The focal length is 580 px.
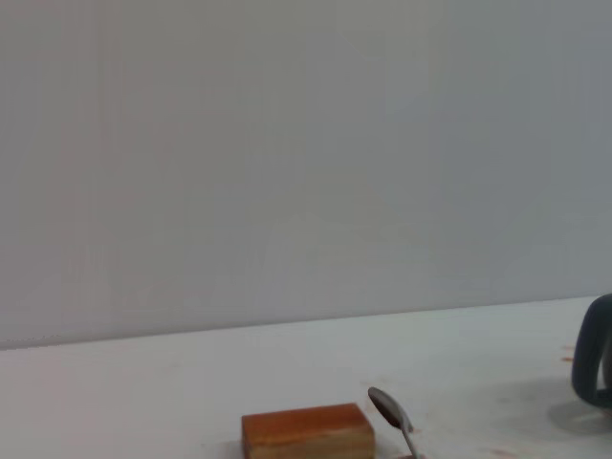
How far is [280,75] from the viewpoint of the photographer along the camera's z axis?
1.529 ft

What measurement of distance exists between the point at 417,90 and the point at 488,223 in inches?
5.55

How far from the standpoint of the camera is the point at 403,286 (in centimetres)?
53.5

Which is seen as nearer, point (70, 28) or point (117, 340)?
point (70, 28)

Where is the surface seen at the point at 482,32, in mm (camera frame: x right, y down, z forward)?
(150, -164, 481)

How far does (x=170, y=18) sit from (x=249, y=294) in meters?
0.23

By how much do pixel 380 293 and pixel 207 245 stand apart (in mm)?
164

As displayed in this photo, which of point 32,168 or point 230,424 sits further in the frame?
point 32,168

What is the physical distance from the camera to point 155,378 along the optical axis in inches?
16.88

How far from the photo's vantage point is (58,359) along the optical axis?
0.46 m

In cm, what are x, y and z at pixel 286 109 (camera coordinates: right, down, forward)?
(-1.1, -10.0, 47.4)

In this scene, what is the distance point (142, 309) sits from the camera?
1.610 ft

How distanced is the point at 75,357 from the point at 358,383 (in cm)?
22.5

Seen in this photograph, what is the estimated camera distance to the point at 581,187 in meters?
0.54

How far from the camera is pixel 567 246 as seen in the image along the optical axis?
557mm

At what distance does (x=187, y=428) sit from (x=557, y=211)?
38.4 centimetres

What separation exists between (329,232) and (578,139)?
0.24 meters

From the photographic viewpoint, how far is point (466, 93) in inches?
19.52

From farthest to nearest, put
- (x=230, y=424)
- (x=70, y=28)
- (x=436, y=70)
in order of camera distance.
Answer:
1. (x=436, y=70)
2. (x=70, y=28)
3. (x=230, y=424)

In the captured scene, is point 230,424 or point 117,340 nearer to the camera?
point 230,424

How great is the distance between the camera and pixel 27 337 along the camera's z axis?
1.570ft

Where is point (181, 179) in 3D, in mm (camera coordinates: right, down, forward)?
(-96, -43, 471)

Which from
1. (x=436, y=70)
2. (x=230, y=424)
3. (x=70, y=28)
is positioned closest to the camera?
(x=230, y=424)
